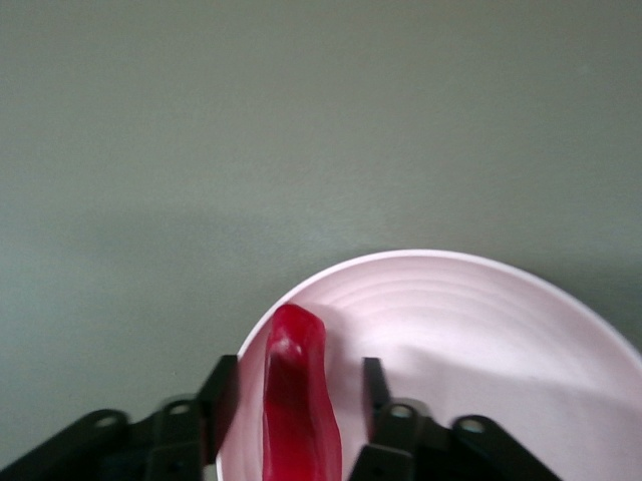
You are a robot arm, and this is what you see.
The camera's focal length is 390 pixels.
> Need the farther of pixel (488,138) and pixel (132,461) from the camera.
Pixel (488,138), I'd say.
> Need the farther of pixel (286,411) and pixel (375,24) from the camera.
Pixel (375,24), I'd say.
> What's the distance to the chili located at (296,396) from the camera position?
Somewhere near 16.8 cm.
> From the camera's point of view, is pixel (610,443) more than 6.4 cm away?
yes
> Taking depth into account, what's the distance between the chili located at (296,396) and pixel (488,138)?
Estimated: 15.0 cm.
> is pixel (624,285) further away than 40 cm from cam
no
